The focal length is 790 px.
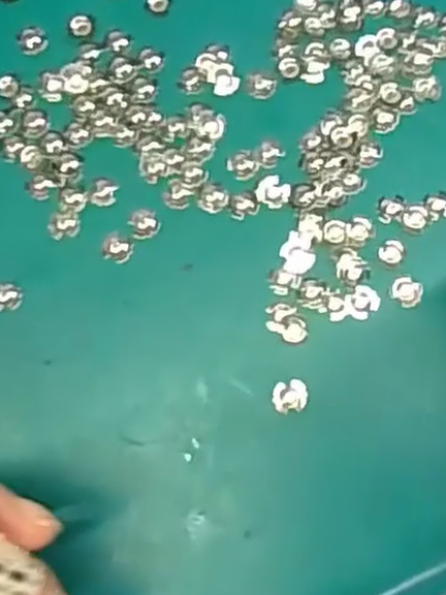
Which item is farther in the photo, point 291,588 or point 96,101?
point 96,101

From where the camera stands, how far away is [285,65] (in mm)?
276

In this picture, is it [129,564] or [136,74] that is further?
[136,74]

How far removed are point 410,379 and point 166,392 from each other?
80 millimetres

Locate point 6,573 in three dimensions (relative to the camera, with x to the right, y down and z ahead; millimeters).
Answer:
(-52, 67, 204)

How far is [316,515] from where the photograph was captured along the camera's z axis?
0.828 ft

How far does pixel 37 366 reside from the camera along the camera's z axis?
0.880ft

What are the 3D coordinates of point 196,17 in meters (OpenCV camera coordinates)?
(-0.009, -0.102, 0.284)

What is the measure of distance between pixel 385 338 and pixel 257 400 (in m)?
0.047

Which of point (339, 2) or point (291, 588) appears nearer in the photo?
point (291, 588)

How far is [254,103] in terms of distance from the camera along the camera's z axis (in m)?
0.276

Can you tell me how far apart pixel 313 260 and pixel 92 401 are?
8.6 cm

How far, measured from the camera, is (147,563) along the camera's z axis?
9.94 inches

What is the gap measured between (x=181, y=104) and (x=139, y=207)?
0.040m

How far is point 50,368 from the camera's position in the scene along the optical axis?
0.267 meters

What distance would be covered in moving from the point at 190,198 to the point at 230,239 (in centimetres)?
2.0

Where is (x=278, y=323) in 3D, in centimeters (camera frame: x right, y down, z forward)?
(1.9, 0.8, 26.0)

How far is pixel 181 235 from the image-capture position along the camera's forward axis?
0.271 m

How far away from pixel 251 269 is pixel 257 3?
99 mm

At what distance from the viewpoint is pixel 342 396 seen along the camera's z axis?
10.08 inches

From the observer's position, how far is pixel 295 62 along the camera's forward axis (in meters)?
0.276
